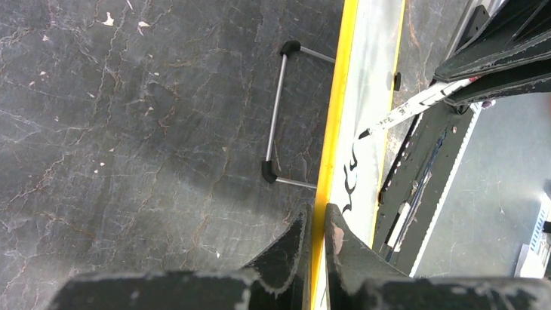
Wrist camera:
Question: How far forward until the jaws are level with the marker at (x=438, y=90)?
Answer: The marker at (x=438, y=90): 6.8 centimeters.

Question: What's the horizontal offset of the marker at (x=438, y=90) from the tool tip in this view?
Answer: 6.7 centimeters to the right to line up with the marker at (x=438, y=90).

